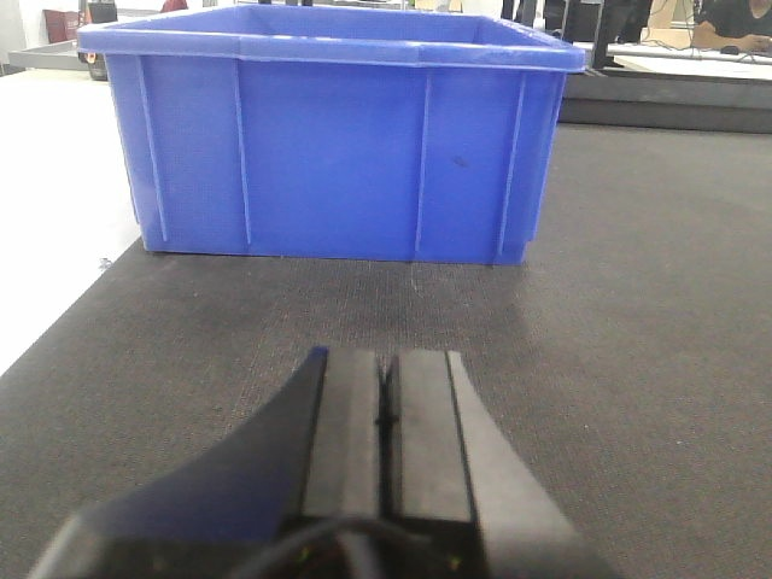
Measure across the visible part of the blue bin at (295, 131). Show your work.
Actual span ~ 32.0 cm
Edge pixels: (120, 125), (551, 140)
Span in pixels = sqrt((551 - 120)**2 + (140 - 125)**2) = 431 px
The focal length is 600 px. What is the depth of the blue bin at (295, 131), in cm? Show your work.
Depth = focal length * actual span / span in pixels = 600 * 32.0 / 431 = 44.5 cm
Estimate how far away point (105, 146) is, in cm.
86.7
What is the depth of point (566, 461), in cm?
29.3
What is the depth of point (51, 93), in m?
1.239
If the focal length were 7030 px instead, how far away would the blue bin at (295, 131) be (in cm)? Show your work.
Depth = focal length * actual span / span in pixels = 7030 * 32.0 / 431 = 521.9 cm
